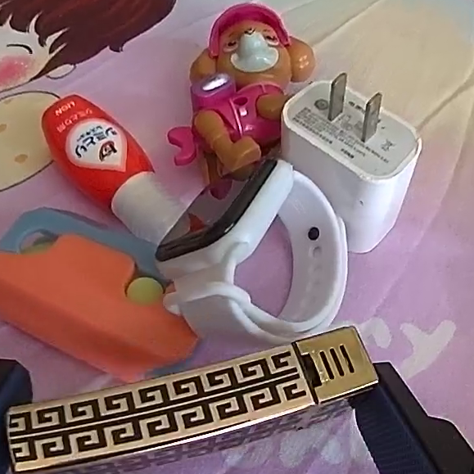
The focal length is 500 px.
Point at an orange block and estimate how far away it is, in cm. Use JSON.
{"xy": [63, 293], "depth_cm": 13.7}
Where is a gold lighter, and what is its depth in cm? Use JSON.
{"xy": [227, 404], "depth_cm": 9.8}
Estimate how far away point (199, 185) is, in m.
0.180
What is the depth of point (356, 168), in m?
0.135
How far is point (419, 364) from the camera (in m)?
0.136
